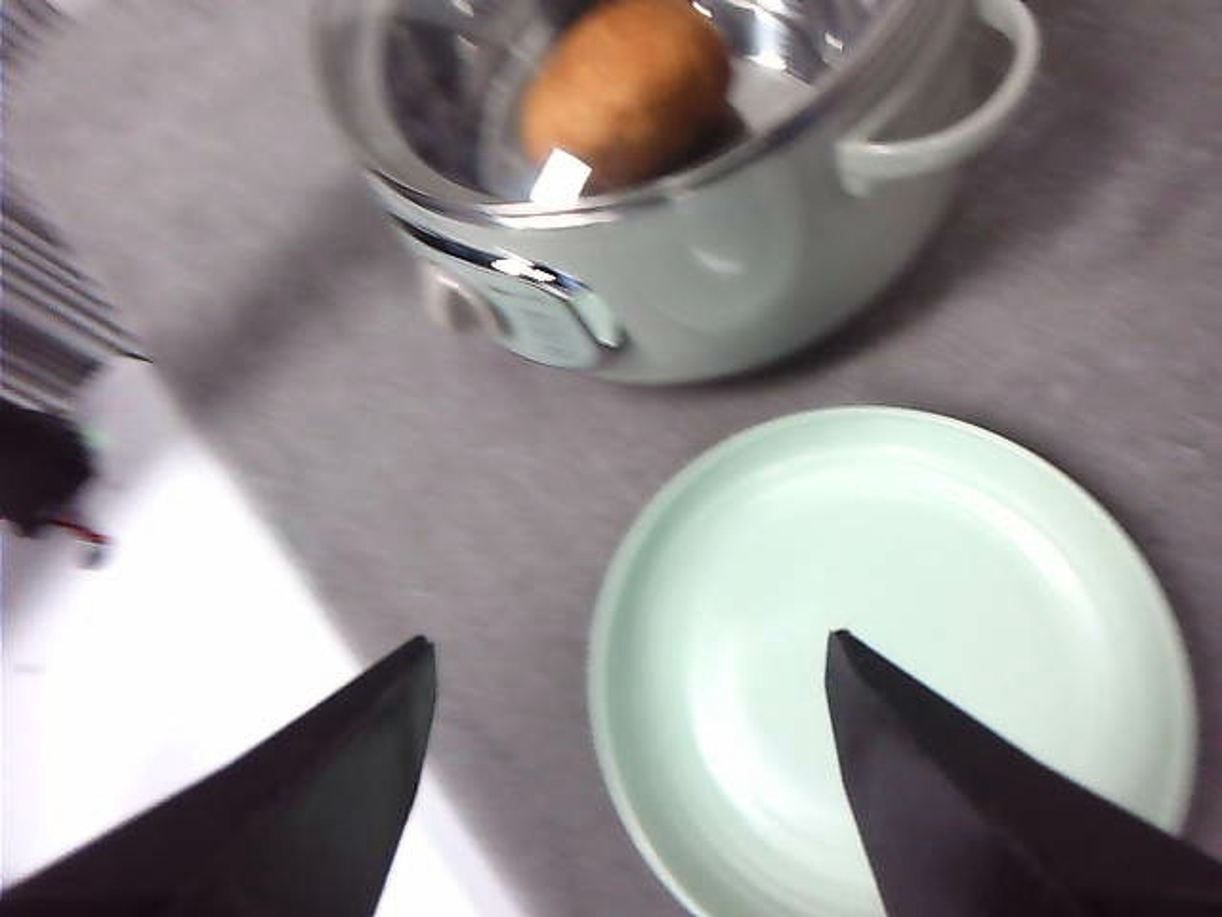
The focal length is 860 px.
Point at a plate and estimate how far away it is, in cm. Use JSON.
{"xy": [909, 530], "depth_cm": 33.4}
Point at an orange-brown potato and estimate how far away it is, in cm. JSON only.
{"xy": [631, 86], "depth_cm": 33.7}
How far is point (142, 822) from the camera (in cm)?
7.7
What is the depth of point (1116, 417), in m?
0.332
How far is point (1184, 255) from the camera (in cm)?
34.5
